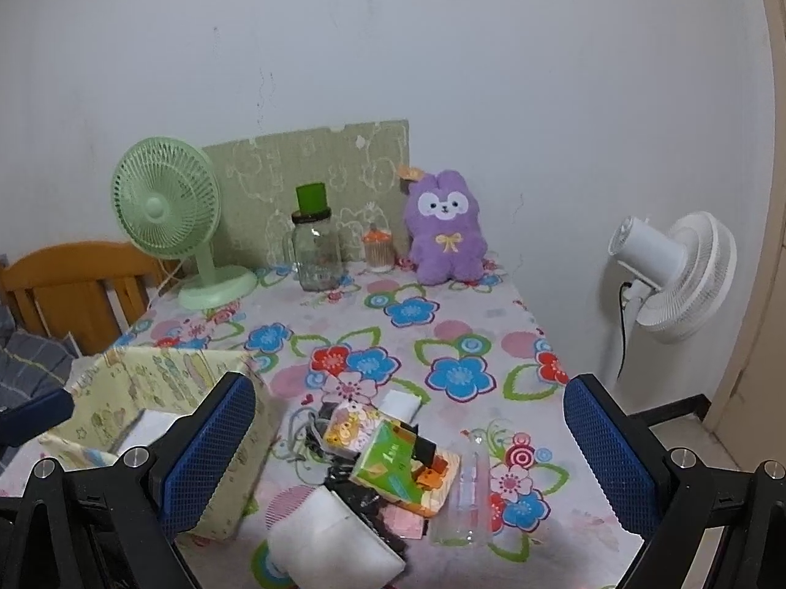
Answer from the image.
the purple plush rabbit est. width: 0.12 m
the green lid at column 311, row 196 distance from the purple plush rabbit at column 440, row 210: 0.23 m
